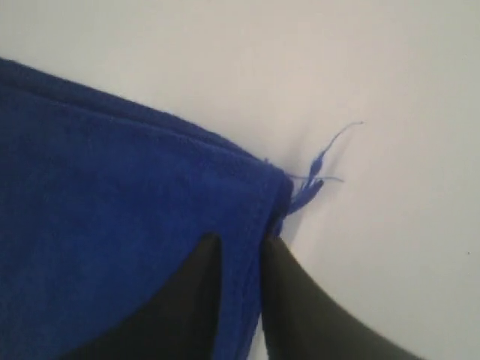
> Checking alignment with the blue towel located at (112, 210): does the arm go left or right? Reply in plain English.
Should be left.
> Question for the scene: gripper goes 3 cm ahead in its facing direction — is the blue towel located at (112, 210) still beyond it?
yep
